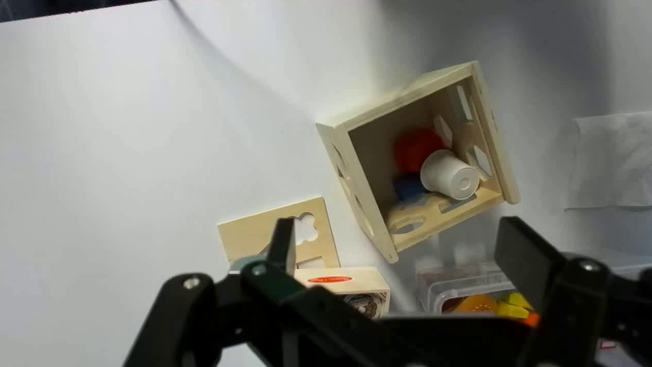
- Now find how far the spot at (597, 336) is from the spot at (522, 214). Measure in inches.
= 19.2
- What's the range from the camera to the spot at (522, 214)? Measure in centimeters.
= 52.1
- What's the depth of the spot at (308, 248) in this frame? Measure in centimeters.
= 48.2
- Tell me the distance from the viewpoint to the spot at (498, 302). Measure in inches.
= 21.0
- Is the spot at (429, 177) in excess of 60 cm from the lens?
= No
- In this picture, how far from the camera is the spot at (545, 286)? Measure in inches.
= 5.0
